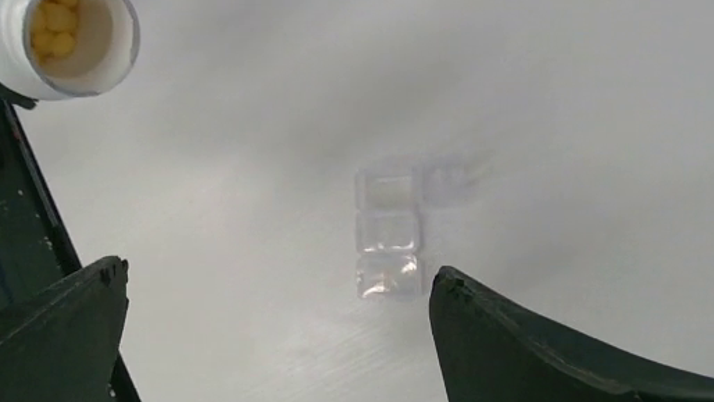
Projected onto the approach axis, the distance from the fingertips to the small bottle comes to 0.058 metres.
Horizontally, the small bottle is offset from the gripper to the left.
